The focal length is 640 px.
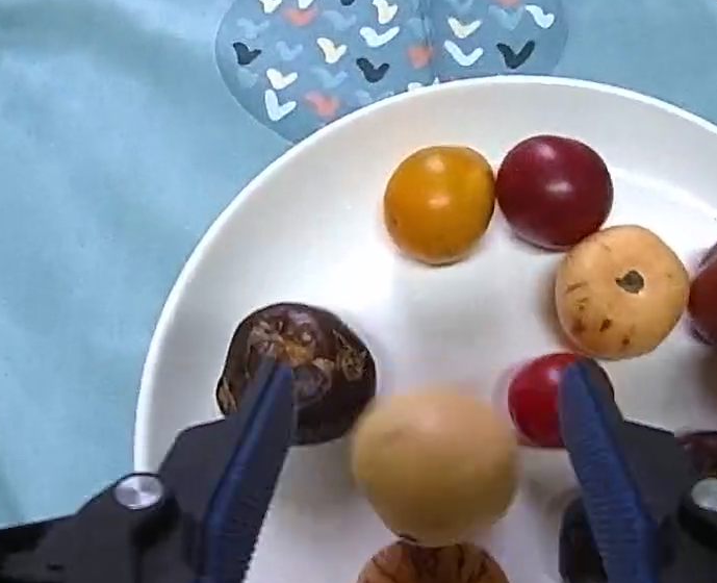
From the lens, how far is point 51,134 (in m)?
0.27

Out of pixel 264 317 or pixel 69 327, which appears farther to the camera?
pixel 69 327

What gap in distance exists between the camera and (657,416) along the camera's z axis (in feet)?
0.65

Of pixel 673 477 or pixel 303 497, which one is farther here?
pixel 303 497

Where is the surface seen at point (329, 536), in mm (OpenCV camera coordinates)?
(-10, 77, 190)

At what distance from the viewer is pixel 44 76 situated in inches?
11.05

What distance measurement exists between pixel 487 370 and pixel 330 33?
0.17 metres

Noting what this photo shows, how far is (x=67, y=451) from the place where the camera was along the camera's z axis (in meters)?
0.21

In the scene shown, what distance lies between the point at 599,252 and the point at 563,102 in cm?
6.7

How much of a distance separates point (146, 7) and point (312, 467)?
0.767 feet

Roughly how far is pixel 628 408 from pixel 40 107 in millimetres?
285

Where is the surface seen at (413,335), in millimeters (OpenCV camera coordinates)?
(18, 15, 216)

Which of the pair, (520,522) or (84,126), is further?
(84,126)

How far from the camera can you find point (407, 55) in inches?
10.70

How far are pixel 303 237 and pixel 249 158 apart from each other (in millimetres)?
56

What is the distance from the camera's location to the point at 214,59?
10.75 inches

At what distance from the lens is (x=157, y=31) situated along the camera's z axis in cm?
28.1

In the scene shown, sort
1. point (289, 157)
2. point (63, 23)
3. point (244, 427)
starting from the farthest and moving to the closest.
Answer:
1. point (63, 23)
2. point (289, 157)
3. point (244, 427)

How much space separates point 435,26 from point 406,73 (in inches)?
1.26

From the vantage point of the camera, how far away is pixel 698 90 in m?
0.26

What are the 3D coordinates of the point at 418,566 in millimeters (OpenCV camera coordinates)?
(14, 71, 154)

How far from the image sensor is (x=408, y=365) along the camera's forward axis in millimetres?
212

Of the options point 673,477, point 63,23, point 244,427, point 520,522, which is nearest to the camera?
point 673,477
